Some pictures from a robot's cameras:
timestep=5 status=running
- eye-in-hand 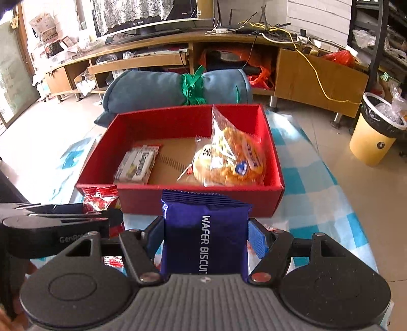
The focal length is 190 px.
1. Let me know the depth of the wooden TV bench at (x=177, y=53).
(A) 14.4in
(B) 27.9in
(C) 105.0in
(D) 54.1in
B
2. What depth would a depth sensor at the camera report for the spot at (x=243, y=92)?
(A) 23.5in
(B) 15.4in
B
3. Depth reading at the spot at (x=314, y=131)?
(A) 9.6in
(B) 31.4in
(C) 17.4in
B
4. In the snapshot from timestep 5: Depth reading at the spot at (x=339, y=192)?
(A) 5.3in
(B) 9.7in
B
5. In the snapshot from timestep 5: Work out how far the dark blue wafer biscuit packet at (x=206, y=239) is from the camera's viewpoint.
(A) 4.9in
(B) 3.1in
A
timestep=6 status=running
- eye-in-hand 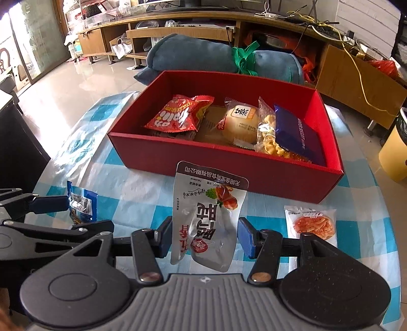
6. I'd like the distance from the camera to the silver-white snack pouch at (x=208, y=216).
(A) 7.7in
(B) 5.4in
B
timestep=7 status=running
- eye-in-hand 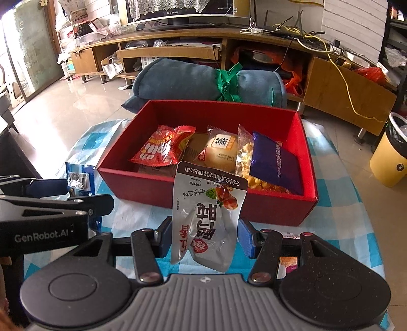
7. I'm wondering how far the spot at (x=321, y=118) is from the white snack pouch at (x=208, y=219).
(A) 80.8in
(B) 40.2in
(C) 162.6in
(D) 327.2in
B
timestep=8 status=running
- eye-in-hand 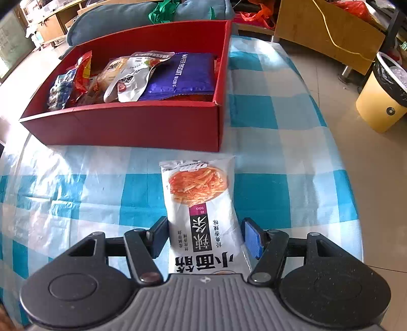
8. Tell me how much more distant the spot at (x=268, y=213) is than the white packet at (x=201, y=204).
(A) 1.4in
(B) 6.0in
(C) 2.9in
A
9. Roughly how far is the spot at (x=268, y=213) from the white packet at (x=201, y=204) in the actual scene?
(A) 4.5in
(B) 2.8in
B
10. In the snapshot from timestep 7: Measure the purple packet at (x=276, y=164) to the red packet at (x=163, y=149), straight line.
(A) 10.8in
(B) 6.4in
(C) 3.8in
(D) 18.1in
B
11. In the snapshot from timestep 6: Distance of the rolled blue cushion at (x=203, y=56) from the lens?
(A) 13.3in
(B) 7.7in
A
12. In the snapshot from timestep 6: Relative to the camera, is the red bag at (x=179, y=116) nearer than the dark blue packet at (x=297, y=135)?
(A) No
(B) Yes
A
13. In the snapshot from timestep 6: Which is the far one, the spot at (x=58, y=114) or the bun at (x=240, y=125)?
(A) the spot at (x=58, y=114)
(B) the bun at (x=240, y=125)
A
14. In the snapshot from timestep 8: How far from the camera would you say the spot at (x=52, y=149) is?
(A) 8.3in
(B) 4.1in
A
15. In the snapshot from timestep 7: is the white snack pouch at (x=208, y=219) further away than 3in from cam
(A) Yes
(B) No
A
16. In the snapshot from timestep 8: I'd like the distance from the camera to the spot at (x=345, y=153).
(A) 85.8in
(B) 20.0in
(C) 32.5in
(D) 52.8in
B
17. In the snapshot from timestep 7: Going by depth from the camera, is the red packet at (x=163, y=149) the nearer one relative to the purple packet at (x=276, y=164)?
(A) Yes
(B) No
B
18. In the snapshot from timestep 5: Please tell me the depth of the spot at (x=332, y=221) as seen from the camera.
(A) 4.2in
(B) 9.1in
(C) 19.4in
B
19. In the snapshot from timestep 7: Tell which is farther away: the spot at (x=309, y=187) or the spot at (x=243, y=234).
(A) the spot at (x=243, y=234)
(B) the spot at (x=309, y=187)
B
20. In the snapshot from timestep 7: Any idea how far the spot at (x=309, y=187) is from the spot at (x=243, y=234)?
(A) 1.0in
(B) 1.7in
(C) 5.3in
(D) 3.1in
C
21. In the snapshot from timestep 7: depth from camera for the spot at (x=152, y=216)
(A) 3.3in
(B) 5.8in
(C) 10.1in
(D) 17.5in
C
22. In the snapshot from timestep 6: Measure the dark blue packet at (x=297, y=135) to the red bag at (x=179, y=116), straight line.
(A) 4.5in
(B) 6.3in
B
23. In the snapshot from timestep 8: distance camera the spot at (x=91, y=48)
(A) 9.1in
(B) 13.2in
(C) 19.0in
A
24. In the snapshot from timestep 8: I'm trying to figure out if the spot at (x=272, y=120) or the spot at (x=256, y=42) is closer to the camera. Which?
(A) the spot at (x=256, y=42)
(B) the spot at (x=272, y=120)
B
